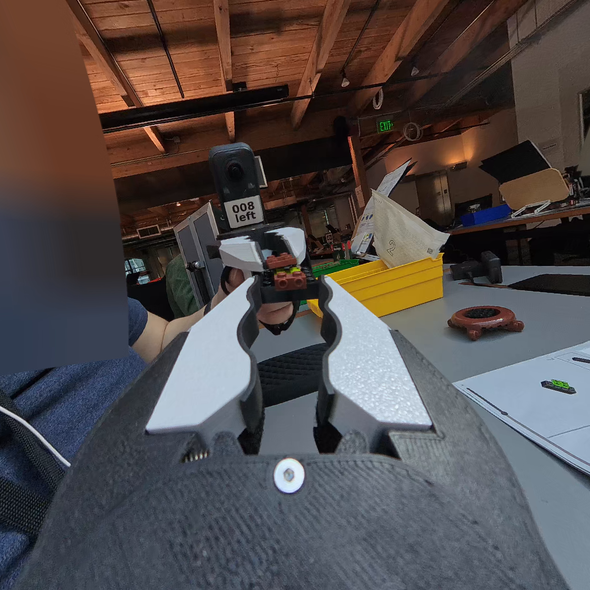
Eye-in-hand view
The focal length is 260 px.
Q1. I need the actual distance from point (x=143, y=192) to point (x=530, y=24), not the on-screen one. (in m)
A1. 6.495 m

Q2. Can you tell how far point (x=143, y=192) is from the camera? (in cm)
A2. 474.2 cm

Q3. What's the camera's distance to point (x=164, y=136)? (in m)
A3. 4.585 m

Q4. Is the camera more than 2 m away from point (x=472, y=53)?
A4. yes

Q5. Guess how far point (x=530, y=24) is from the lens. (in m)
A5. 3.630 m

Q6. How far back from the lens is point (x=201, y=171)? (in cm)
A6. 486.9 cm

